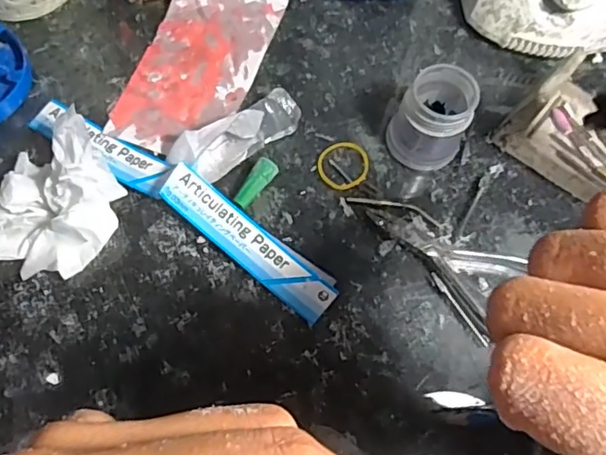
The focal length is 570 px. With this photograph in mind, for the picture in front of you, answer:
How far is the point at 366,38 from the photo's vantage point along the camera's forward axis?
400 millimetres

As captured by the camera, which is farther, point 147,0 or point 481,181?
point 147,0

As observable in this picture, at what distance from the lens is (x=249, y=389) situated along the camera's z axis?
303 millimetres

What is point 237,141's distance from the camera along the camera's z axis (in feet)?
1.159

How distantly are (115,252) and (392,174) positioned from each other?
0.175 m

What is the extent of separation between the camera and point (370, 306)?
0.326 meters

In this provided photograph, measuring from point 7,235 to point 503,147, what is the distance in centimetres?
30.3

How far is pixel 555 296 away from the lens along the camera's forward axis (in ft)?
0.428

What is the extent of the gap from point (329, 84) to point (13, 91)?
20.5cm

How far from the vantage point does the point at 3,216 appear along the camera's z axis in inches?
12.09

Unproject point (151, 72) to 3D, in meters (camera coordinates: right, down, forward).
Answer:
(-0.101, -0.103, 0.372)

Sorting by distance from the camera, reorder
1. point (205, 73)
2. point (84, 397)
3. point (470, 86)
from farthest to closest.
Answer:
point (205, 73) → point (470, 86) → point (84, 397)

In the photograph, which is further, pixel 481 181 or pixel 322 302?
pixel 481 181

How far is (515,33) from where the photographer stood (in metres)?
0.382

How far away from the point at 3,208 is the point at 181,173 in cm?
10.4

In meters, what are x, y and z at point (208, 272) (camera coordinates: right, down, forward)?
(-0.055, 0.026, 0.324)

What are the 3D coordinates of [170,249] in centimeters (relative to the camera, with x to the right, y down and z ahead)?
(-7.8, 1.3, 32.8)

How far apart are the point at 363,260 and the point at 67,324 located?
0.172 metres

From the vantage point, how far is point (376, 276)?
0.333m

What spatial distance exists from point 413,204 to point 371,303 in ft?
0.222

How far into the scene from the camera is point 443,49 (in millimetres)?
401

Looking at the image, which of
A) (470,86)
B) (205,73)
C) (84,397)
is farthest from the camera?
(205,73)
